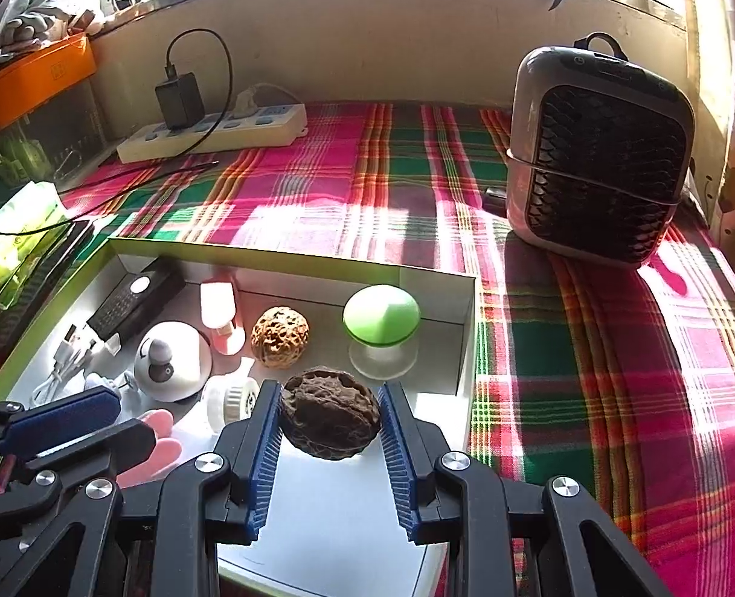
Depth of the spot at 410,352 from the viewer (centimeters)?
18.0
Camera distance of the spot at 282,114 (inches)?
14.6
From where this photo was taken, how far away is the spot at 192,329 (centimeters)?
18.0
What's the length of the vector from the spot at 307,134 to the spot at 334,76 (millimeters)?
125
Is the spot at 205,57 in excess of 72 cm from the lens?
no
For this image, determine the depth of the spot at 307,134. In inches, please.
15.2
